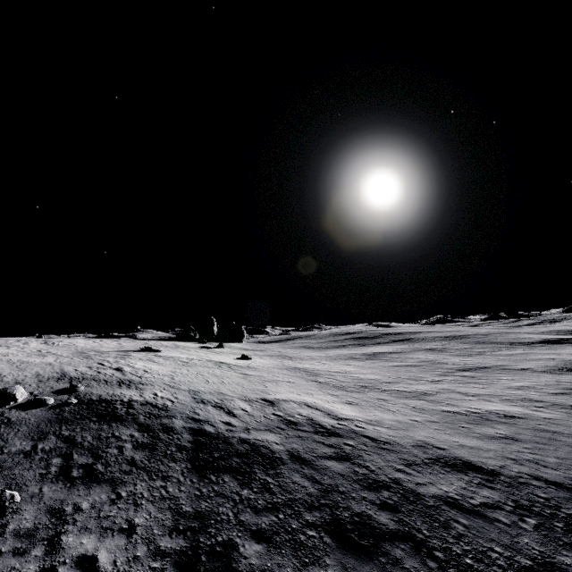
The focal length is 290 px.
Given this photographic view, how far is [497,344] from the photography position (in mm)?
53094

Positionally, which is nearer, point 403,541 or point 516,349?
point 403,541

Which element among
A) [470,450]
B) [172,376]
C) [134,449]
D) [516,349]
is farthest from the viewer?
[516,349]

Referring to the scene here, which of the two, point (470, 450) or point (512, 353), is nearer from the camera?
point (470, 450)

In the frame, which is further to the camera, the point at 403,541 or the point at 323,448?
the point at 323,448

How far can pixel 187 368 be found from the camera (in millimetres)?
25281

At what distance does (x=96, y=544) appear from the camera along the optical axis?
7387mm

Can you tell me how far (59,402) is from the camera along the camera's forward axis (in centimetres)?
1492

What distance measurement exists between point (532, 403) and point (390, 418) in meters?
10.5

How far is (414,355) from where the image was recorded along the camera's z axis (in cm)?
4869

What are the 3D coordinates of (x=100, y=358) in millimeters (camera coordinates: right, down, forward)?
(-16383, 6435, 25266)

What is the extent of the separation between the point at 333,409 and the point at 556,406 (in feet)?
46.9

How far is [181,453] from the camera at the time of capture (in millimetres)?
11797

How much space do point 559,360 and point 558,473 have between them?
30795mm

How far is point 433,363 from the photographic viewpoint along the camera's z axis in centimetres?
3875

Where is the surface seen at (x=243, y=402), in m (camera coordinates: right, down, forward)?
(-2.66, 7.30, 17.91)

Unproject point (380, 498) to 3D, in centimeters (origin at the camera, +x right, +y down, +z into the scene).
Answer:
(317, 713, 961)

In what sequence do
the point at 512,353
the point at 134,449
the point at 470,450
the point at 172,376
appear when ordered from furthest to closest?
the point at 512,353 → the point at 172,376 → the point at 470,450 → the point at 134,449

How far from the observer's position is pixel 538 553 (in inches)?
295

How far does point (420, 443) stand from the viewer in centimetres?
1363

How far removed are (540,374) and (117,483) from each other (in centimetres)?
3551

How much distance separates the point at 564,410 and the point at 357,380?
47.7ft

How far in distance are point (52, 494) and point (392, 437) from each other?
1376cm
